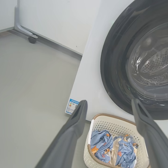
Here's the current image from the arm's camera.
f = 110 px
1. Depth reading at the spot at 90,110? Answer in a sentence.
Along the camera's viewing axis, the spot at 90,110 is 558 mm out.
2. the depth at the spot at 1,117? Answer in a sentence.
Along the camera's viewing axis, the spot at 1,117 is 538 mm out.
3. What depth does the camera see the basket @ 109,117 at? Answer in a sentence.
The basket @ 109,117 appears at a camera distance of 529 mm.
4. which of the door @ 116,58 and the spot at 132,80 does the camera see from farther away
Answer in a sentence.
Between the door @ 116,58 and the spot at 132,80, the one lying at greater depth is the spot at 132,80.
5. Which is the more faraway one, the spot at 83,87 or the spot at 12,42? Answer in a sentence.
Between the spot at 12,42 and the spot at 83,87, the one that lies farther from the camera is the spot at 12,42.
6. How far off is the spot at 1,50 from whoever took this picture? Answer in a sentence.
The spot at 1,50 appears at a camera distance of 882 mm.
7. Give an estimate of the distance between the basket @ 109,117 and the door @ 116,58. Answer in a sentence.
From the basket @ 109,117 to the door @ 116,58 it is 290 mm.
